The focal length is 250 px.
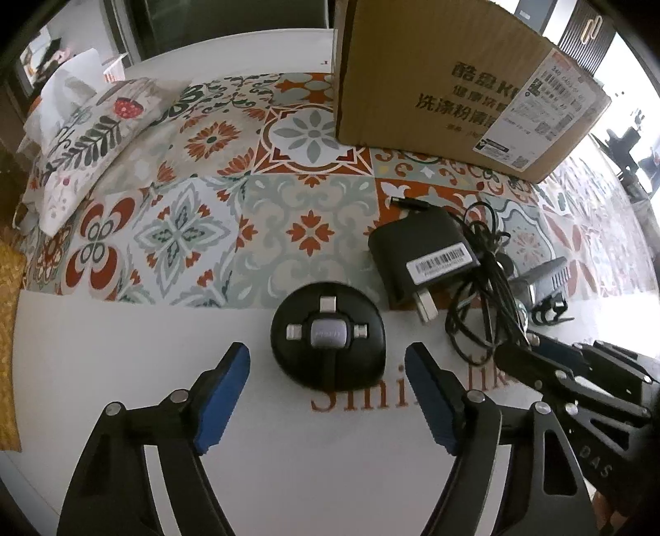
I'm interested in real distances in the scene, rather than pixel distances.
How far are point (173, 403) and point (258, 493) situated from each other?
9.3 centimetres

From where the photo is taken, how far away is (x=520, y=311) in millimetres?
123

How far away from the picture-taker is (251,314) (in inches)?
5.46

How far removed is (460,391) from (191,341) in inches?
5.44

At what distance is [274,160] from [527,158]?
232 millimetres

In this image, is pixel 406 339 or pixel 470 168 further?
pixel 470 168

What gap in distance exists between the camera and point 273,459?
0.368 ft

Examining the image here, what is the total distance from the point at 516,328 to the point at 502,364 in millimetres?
23

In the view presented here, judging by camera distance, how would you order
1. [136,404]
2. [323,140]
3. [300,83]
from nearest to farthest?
[136,404], [323,140], [300,83]

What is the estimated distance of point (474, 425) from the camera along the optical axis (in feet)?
0.183

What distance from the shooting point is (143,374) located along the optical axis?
12.1 cm

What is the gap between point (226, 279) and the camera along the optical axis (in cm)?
14.5

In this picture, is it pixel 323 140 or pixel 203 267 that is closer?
pixel 203 267

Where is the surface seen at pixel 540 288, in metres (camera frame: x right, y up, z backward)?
(0.137, -0.005, -0.121)

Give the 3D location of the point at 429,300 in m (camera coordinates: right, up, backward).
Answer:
(0.052, -0.010, -0.122)

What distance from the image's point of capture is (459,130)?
0.154 meters

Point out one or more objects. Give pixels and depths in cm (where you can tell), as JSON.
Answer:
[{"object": "round black multi-plug puck", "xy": [328, 334], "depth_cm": 11.1}, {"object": "floral cushion", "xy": [87, 140]}, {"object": "white counter", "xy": [124, 351], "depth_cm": 12.4}]

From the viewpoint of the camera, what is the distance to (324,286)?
0.122 meters
